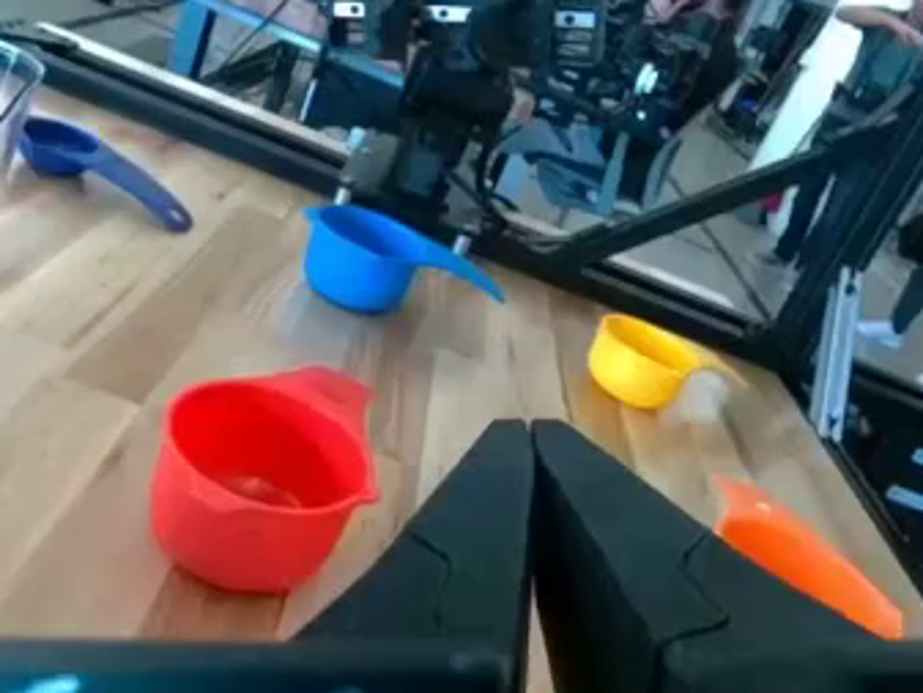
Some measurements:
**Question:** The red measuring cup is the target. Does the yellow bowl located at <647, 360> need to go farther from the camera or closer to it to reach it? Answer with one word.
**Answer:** closer

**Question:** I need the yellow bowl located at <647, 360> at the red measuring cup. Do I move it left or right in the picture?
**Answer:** left

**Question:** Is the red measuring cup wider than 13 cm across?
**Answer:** Nope.

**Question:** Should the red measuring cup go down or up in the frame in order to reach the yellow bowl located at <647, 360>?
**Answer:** up

